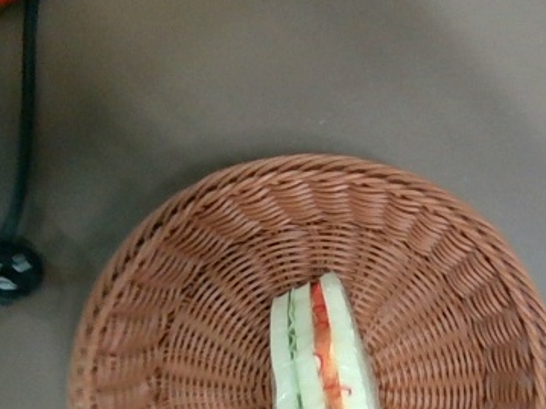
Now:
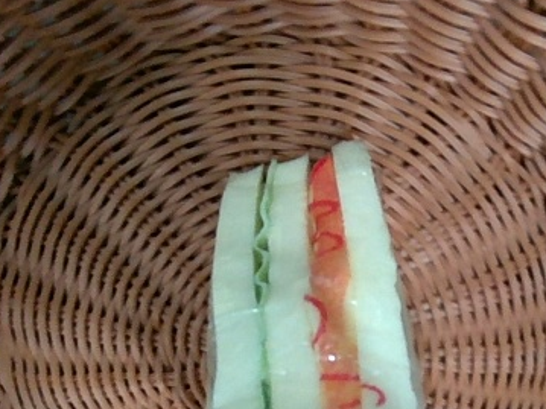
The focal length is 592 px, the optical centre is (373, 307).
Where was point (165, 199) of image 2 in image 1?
[246, 319]
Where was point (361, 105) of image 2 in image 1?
[337, 250]
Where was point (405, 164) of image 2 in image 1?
[365, 274]
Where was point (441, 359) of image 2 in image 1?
[407, 371]
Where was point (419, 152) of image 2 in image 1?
[371, 266]
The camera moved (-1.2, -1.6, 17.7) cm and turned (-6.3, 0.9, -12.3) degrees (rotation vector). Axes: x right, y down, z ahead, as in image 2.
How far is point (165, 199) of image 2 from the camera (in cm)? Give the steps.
In image 1: (246, 319)
Lens distortion: small
Corrected for the turn = (246, 319) rotated by (6.3, -0.9, 12.3) degrees = (243, 226)
Shift in x = 243 - 165 = 78 px
Pixels from centre = 243 - 373 = -130 px
Depth = (focal length * move right - pixels from centre * move ahead) / shift = (592 * (-1.2) - (-130) * 17.7) / 78 = (-710.4 - (-2301)) / 78 = 1590.6 / 78 = 20.4 cm
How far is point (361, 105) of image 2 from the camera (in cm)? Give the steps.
In image 1: (337, 250)
Lens distortion: small
Corrected for the turn = (337, 250) rotated by (6.3, -0.9, 12.3) degrees = (347, 176)
Shift in y = 176 - 105 = 71 px
Pixels from centre = 176 - 307 = -131 px
Depth = (focal length * move down - pixels from centre * move ahead) / shift = (592 * (-1.6) - (-131) * 17.7) / 71 = (-947.2 - (-2318.7)) / 71 = 1371.5 / 71 = 19.3 cm
